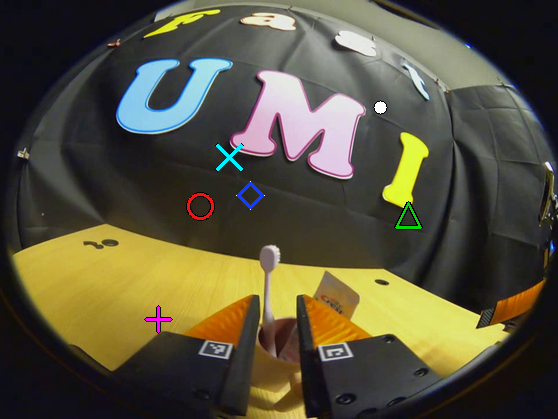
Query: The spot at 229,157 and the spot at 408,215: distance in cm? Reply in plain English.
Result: Just about 65.3 centimetres.
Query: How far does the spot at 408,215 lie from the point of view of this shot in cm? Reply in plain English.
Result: 58.1 centimetres, roughly.
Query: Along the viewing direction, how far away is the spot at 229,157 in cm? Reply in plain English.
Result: Maybe 43.0 centimetres.
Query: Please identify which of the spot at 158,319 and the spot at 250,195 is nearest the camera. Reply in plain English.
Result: The spot at 158,319 is closest.
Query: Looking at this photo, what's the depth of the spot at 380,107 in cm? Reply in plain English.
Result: Somewhere near 47.2 centimetres.
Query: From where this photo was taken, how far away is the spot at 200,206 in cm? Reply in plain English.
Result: Around 45.0 centimetres.
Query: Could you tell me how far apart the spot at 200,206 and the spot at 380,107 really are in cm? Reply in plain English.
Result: Around 66.4 centimetres, point to point.
